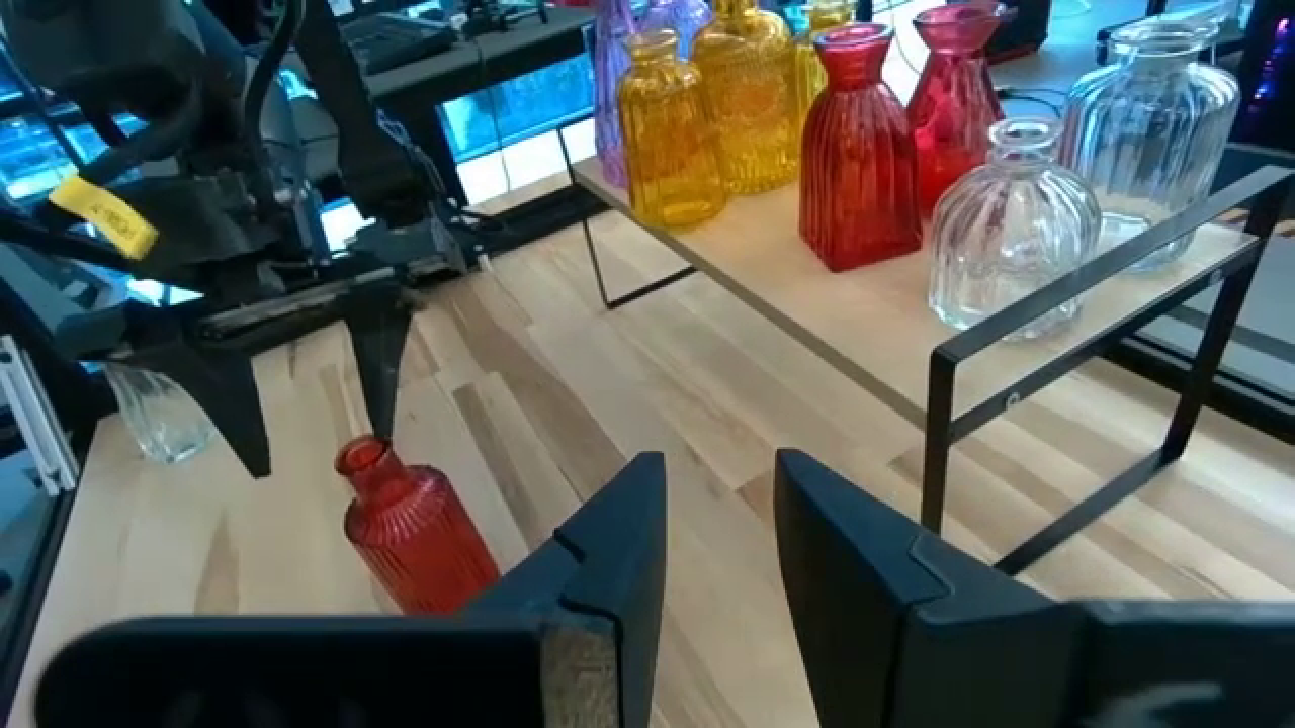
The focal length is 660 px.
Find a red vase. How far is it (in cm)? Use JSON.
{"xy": [860, 221], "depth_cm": 33.8}
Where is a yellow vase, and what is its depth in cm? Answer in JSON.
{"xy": [672, 164], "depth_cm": 40.2}
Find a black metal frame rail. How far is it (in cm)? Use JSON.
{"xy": [945, 431], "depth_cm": 25.2}
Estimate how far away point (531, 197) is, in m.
0.892
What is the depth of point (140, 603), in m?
0.455
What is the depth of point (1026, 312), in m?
0.242
